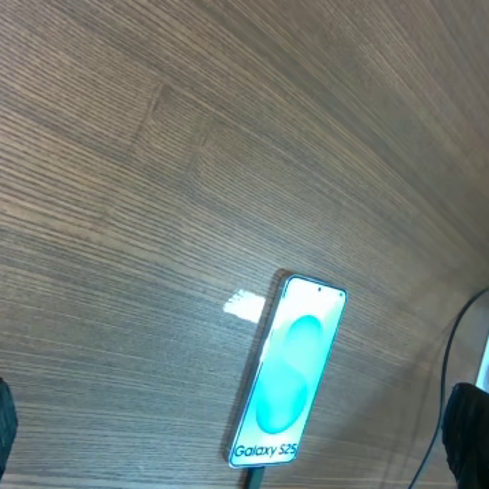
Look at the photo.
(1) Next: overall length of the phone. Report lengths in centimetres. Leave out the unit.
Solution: 14.6
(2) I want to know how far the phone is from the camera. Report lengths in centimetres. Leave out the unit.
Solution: 33.1
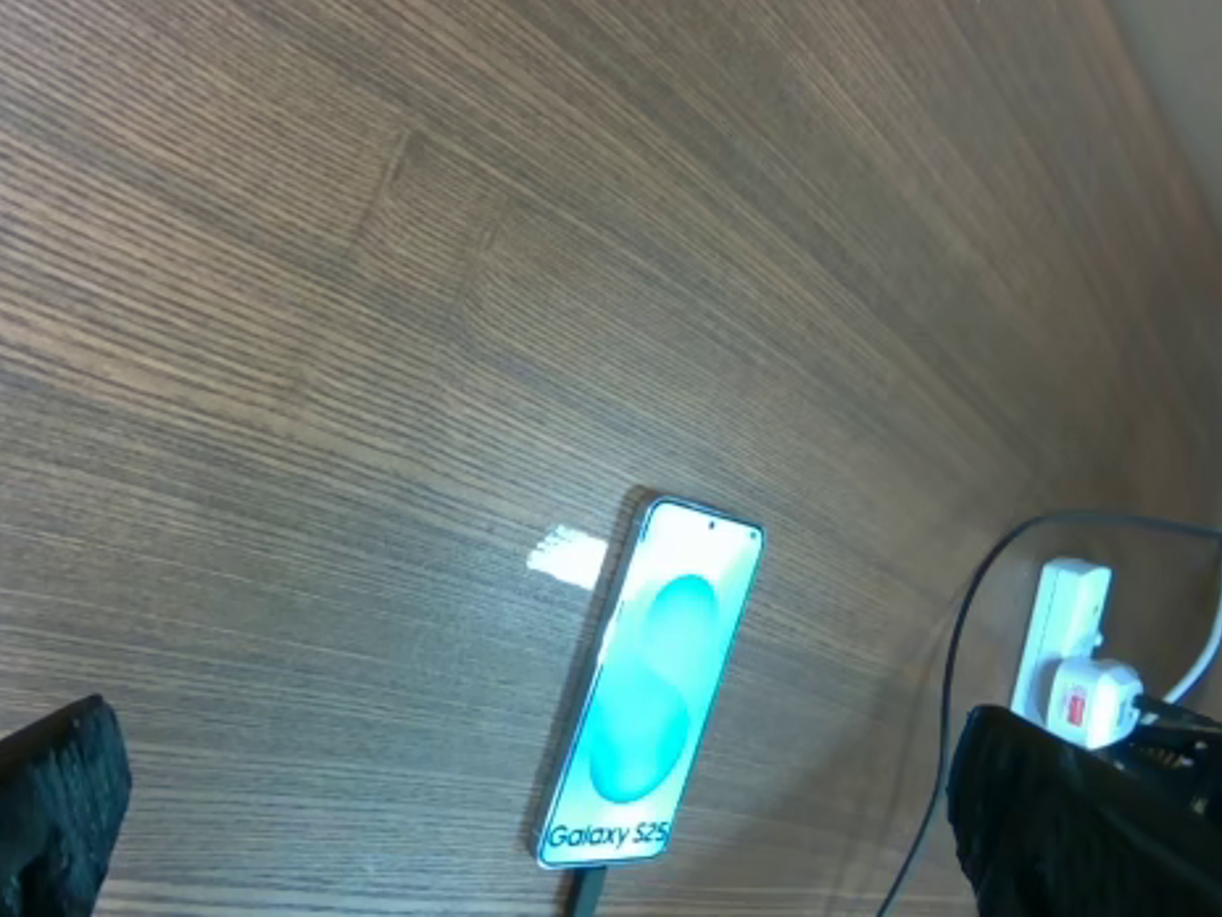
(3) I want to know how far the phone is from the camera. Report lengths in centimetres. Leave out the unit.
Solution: 33.1
